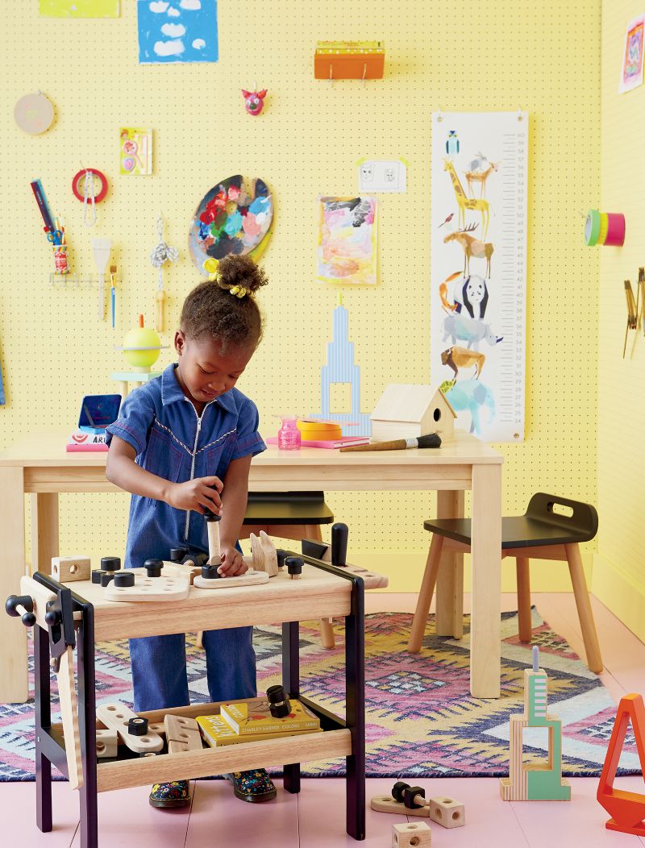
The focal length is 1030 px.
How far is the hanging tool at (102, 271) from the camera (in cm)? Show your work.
Edges: (101, 237), (101, 320)
Actual size parallel to the image plane ≈ 33.1 cm
Size in the image = 320 - 237 = 83 px
Distance from the camera = focal length · actual size / size in the image = 1030 · 33.1 / 83 = 410.8 cm
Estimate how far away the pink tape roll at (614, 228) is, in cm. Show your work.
Edges: (617, 213), (613, 247)
Actual size parallel to the image plane ≈ 12.7 cm
Size in the image = √((617 - 613)² + (247 - 213)²) = 34 px
Distance from the camera = focal length · actual size / size in the image = 1030 · 12.7 / 34 = 384.7 cm
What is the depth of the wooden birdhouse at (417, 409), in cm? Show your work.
Edges: (371, 415), (454, 416)
Actual size parallel to the image plane ≈ 26.7 cm
Size in the image = √((454 - 371)² + (416 - 415)²) = 83 px
Distance from the camera = focal length · actual size / size in the image = 1030 · 26.7 / 83 = 331.3 cm
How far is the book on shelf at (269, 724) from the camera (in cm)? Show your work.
Edges: (223, 718), (314, 714)
Actual size parallel to the image plane ≈ 18.8 cm
Size in the image = √((314 - 223)² + (718 - 714)²) = 91 px
Distance from the camera = focal length · actual size / size in the image = 1030 · 18.8 / 91 = 212.8 cm
